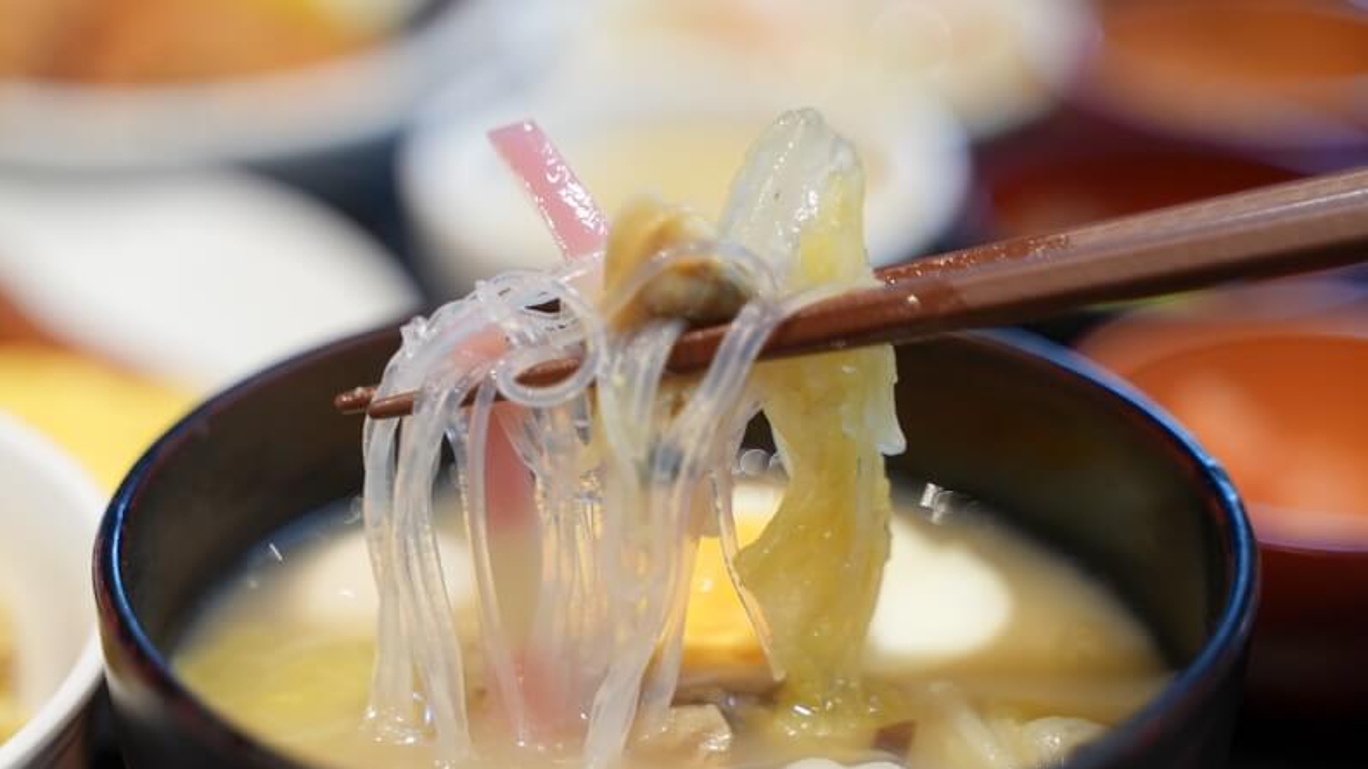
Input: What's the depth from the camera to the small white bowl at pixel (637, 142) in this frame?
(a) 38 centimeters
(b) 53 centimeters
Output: b
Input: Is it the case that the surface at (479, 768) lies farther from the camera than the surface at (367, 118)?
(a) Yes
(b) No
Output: b
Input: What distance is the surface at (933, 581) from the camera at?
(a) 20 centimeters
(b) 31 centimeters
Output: b
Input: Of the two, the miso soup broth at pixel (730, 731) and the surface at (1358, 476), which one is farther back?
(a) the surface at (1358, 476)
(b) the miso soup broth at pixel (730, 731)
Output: a
